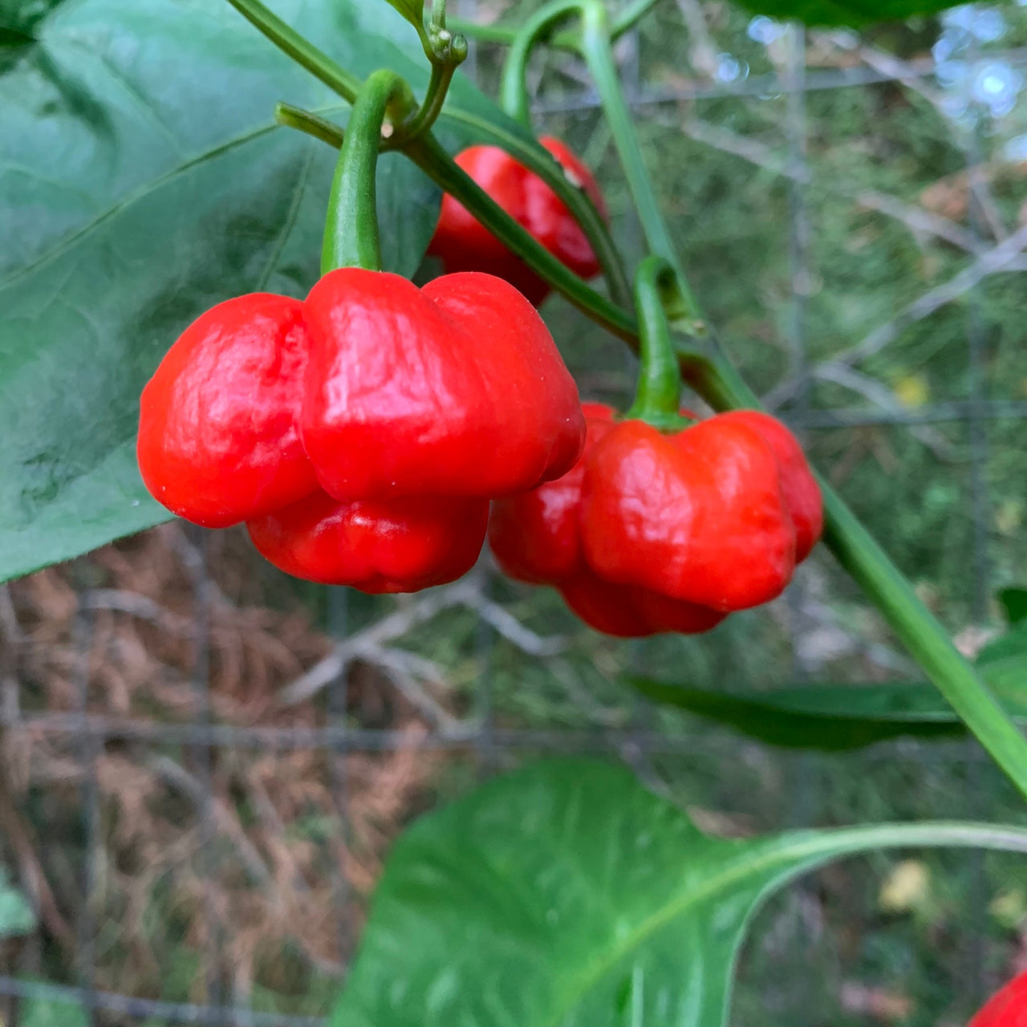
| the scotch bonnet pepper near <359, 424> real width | 4.4 centimetres |
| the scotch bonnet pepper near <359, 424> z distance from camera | 12.0 centimetres |
